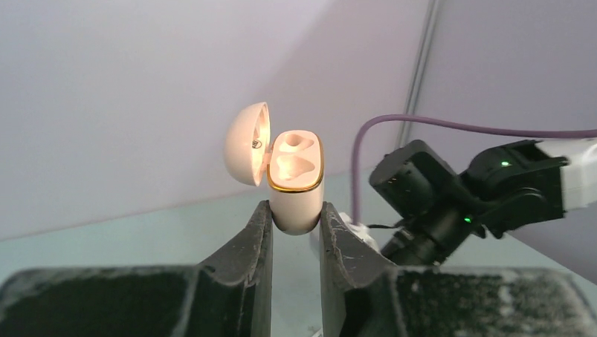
Tell me how far into the scene the open charging case @ (294, 184) sits, measured from the camera. No need to be exact.
Answer: 118 mm
Tell me how far into the scene the surface at (36, 209) sits, measured from the camera. No need to be exact.
Answer: 639 mm
Tell me how far into the scene the surface at (423, 83) sits, measured from the camera. No need to be exact.
Answer: 1002 mm
Tell me how far into the scene the surface at (510, 84) sits, measured from the camera. No need to be exact.
Answer: 787 mm
